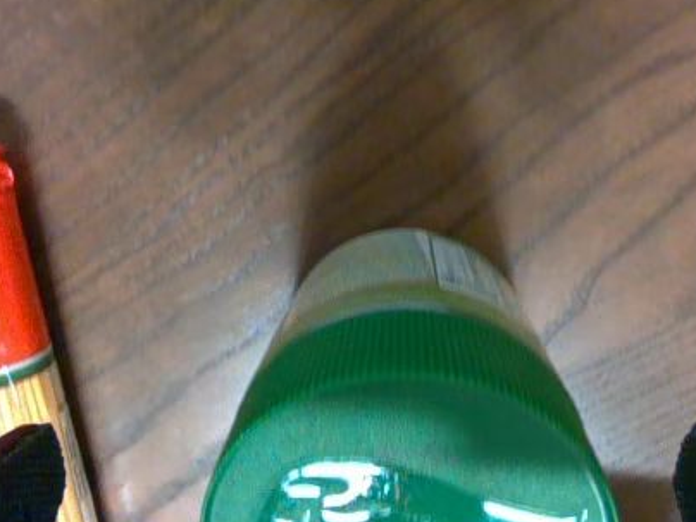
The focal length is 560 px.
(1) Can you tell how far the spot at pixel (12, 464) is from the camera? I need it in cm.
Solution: 8.4 cm.
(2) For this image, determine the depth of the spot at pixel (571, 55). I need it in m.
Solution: 0.139 m.
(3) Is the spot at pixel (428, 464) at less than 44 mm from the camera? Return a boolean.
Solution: False
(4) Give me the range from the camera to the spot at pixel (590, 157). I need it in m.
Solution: 0.146 m.
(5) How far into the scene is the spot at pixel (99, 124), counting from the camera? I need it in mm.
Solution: 156 mm.
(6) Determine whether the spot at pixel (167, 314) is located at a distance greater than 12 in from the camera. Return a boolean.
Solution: False
